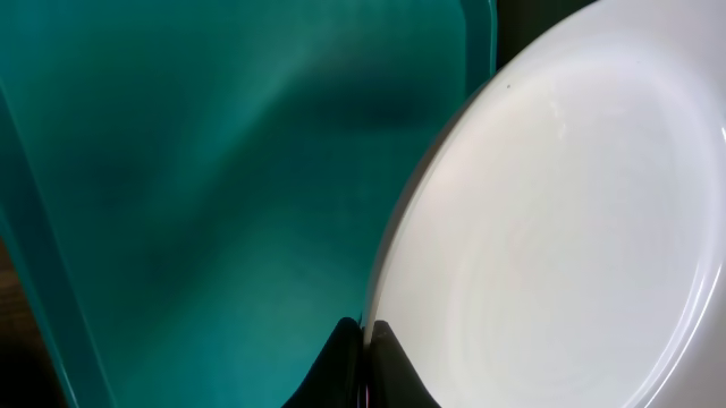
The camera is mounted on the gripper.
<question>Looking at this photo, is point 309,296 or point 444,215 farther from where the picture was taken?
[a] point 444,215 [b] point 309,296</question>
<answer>b</answer>
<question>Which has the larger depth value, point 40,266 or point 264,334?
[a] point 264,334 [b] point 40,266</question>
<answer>a</answer>
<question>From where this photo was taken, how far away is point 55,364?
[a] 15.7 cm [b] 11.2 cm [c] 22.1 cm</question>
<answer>c</answer>
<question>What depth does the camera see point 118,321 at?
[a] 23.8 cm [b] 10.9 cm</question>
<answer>a</answer>
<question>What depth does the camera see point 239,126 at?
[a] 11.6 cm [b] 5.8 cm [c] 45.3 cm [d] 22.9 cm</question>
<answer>d</answer>
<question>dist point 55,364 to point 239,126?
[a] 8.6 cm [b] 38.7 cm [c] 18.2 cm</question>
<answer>c</answer>
